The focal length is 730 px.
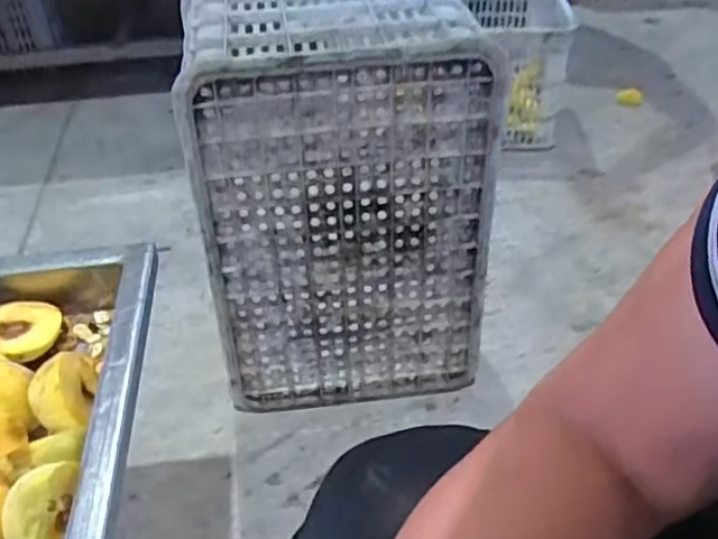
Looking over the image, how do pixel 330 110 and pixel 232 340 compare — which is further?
pixel 232 340

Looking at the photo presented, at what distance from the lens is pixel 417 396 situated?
1062mm

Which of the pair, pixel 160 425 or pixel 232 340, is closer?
pixel 232 340

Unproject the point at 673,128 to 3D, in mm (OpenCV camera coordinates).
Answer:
(739, -332, 1752)

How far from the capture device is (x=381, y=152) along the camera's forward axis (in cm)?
81.2

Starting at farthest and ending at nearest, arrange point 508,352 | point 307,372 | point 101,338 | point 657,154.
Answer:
1. point 657,154
2. point 508,352
3. point 307,372
4. point 101,338

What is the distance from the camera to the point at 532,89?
5.246ft

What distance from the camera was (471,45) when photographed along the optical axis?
784 millimetres

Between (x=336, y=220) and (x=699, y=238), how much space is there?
1.998ft

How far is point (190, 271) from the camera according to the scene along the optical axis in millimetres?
1354

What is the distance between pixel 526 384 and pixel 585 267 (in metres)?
0.328

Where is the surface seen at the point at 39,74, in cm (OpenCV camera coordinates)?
(-93.4, -57.1, 213.7)

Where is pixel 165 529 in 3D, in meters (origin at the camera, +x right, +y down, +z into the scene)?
(-0.240, 0.323, 0.897)

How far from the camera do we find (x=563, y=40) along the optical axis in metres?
1.571

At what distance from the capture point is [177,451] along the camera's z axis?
1000 mm

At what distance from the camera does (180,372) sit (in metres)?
1.125

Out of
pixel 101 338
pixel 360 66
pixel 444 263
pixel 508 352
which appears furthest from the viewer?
pixel 508 352

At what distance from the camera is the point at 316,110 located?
2.578 feet

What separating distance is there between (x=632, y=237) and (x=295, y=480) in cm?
80.2

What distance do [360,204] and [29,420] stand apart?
463mm

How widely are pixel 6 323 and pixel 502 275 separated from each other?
864 millimetres

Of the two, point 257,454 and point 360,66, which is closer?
point 360,66

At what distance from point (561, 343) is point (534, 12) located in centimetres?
97.8
